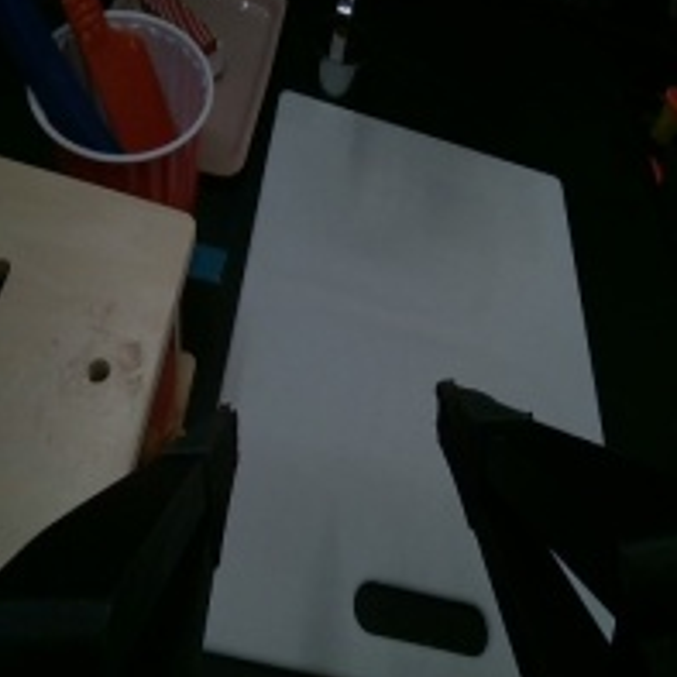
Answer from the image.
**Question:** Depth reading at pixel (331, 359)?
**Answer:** Pixel (331, 359) sits 349 mm from the camera.

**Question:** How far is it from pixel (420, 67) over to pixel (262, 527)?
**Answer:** The vector from pixel (420, 67) to pixel (262, 527) has a length of 351 mm.

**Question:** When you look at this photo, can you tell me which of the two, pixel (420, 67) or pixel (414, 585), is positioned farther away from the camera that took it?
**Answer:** Between pixel (420, 67) and pixel (414, 585), the greater distance from the camera belongs to pixel (420, 67).

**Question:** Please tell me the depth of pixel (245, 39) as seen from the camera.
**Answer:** From the look of it, pixel (245, 39) is 460 mm from the camera.

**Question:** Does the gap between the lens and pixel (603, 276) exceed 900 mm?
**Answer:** nope

